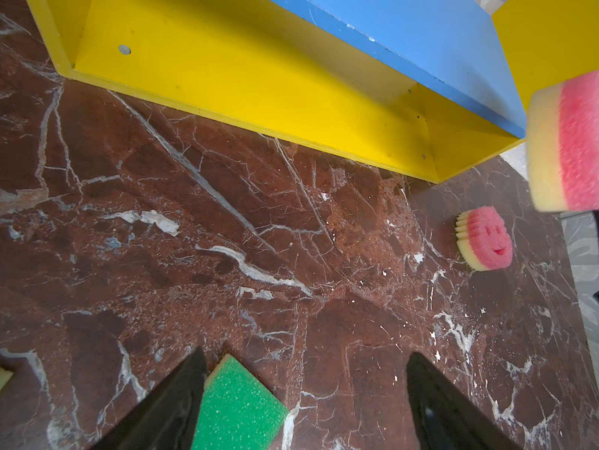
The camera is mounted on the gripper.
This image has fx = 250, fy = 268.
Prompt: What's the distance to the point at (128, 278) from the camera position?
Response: Close to 20.3 centimetres.

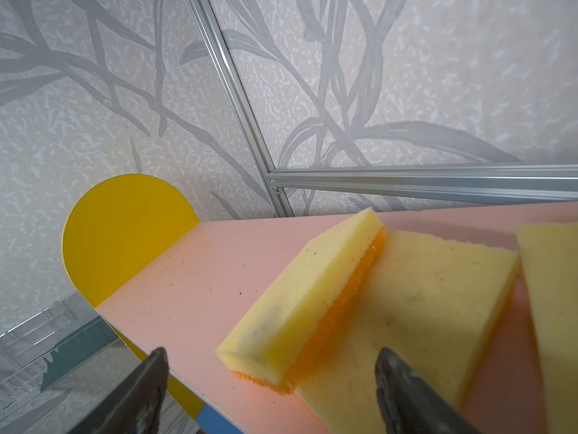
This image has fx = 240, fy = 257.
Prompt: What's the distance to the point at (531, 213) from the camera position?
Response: Close to 18.3 centimetres.

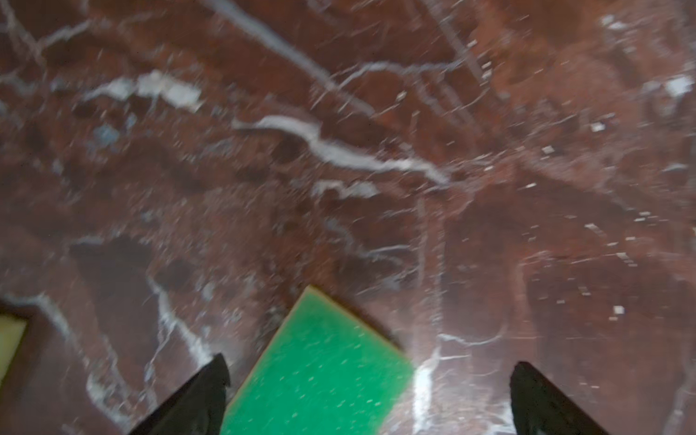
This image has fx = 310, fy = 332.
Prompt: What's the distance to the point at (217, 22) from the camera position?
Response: Close to 17.2 centimetres.

